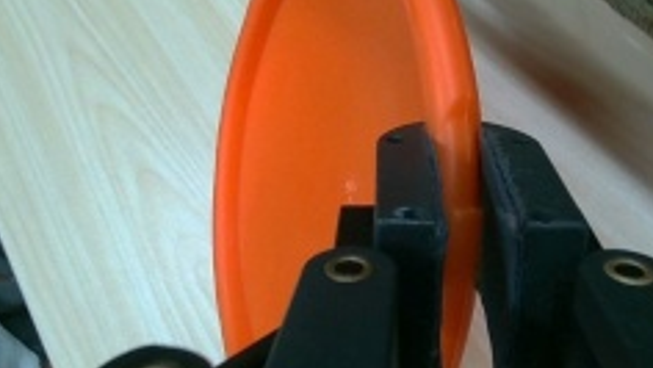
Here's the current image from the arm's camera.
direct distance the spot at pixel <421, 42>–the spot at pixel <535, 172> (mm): 35
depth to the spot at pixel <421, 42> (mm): 105
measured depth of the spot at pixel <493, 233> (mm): 82
